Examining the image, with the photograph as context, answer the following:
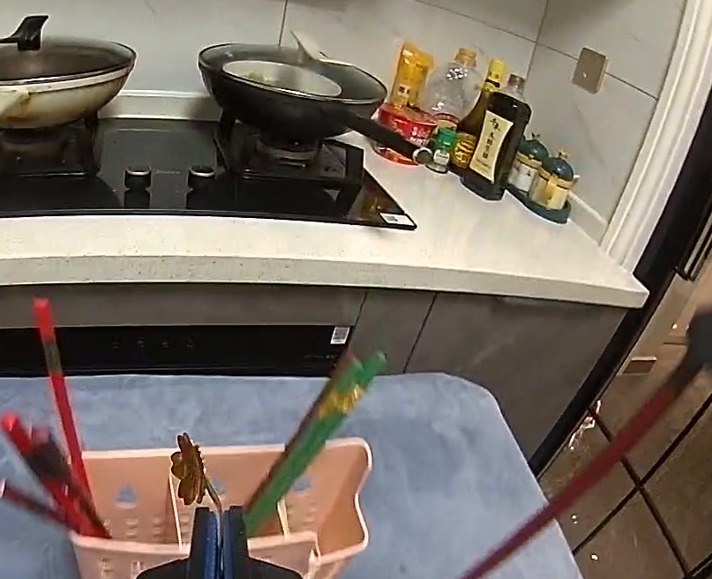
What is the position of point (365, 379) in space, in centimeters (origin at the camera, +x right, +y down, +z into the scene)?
(0.6, 4.9, 29.8)

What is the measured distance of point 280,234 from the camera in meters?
0.725

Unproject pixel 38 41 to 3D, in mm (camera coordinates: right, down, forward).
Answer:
(-433, -391, 645)

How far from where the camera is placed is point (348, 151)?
91.0cm

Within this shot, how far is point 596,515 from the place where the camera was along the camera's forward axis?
63.01 inches

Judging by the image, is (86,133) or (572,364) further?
(572,364)

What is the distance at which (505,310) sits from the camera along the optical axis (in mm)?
905

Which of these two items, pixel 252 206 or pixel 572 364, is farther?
pixel 572 364

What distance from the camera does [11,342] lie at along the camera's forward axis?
23.89 inches

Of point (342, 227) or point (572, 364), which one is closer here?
point (342, 227)

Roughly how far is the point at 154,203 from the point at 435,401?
45.0cm

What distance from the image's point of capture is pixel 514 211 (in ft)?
3.638

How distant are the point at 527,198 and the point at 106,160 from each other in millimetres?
871

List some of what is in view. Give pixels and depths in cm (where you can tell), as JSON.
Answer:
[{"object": "stove", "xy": [161, 174]}, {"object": "bottles", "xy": [492, 129], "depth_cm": 105.4}, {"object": "pink rack", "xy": [337, 477], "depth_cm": 34.9}]

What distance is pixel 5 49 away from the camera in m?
0.651

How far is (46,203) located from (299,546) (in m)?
0.596

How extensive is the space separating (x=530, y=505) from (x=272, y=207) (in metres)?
0.523

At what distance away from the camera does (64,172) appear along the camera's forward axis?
2.356 ft
